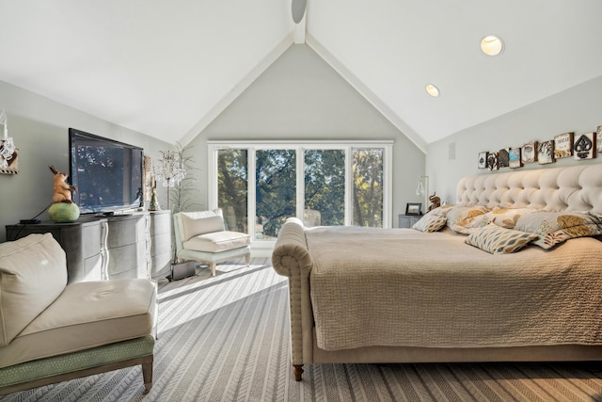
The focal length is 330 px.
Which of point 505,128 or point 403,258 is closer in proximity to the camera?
point 403,258

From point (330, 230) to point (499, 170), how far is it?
71.9 inches

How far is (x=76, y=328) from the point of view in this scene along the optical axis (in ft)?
5.20

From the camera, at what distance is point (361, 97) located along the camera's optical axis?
518 cm

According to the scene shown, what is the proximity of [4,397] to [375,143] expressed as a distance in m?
4.84

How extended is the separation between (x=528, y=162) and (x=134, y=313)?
326 cm

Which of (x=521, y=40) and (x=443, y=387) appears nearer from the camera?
(x=443, y=387)

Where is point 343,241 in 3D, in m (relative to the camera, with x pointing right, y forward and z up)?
(0.35, 2.68, -0.33)

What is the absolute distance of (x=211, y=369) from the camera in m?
1.98

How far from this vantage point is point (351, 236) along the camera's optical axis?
9.77 ft

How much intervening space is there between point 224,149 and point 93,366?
4.08 metres

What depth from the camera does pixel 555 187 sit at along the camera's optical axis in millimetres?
2510

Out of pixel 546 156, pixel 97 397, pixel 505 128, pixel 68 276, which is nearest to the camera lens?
pixel 97 397

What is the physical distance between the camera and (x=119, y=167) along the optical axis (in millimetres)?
3227

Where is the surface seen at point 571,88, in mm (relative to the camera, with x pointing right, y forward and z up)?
(2028, 2473, 840)

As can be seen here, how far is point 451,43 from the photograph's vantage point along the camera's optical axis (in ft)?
9.50

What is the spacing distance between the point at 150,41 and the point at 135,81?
1.60 feet

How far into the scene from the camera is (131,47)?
2801 millimetres

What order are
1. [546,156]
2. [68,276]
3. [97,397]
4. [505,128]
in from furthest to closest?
[505,128] > [546,156] > [68,276] > [97,397]

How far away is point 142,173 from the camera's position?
150 inches

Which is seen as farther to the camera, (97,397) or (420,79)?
(420,79)

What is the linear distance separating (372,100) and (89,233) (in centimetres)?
418

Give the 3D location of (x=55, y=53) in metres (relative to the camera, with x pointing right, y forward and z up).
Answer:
(-1.71, 2.31, 1.03)
